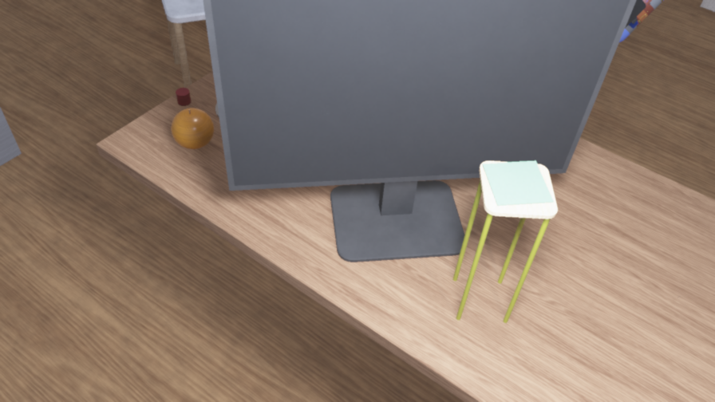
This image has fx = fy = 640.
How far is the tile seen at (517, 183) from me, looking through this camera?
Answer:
The depth is 83 centimetres.
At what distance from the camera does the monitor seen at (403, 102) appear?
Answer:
The camera is 92 centimetres from the monitor seen at (403, 102).
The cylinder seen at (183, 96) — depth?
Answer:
Around 128 centimetres.
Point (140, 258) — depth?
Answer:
Approximately 207 centimetres.
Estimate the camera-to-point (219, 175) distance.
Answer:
Estimated at 117 centimetres.
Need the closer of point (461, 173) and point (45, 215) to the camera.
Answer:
Pretty sure it's point (461, 173).
